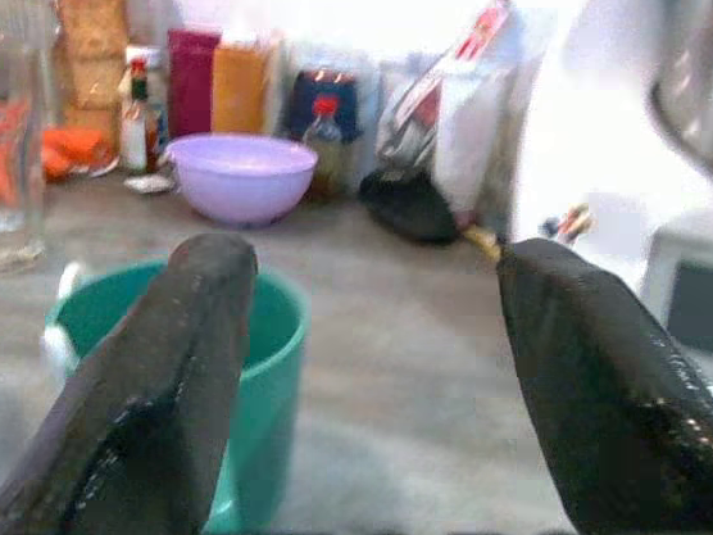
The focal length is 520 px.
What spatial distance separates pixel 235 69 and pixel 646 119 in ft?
1.27

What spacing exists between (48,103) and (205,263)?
0.69 meters

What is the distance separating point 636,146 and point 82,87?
1.875ft

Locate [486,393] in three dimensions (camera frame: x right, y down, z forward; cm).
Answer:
(7.3, 7.0, 29.6)

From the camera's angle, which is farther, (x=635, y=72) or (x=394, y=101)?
(x=394, y=101)

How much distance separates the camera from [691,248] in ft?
0.95

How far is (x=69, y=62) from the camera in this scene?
58.6 centimetres

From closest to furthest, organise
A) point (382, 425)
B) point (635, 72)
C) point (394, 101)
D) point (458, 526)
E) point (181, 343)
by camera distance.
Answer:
point (181, 343) < point (458, 526) < point (382, 425) < point (635, 72) < point (394, 101)

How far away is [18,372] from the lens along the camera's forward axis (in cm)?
26.5

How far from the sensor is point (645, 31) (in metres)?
0.35

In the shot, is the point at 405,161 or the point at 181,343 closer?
the point at 181,343

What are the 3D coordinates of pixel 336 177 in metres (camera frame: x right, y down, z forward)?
(-0.022, -0.098, 0.567)

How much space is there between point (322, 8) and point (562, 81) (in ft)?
1.14

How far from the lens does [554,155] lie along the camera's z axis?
0.33m

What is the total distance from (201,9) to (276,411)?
61.2 centimetres

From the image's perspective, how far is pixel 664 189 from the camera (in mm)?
307

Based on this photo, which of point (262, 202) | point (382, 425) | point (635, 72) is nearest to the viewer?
point (382, 425)

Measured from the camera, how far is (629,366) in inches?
2.42

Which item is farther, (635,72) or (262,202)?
(262,202)

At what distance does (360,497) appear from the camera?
0.22m

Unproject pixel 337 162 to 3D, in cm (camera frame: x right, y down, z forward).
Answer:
(-2.0, -11.3, 55.7)

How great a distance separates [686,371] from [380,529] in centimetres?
17.6

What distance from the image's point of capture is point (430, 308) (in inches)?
14.99
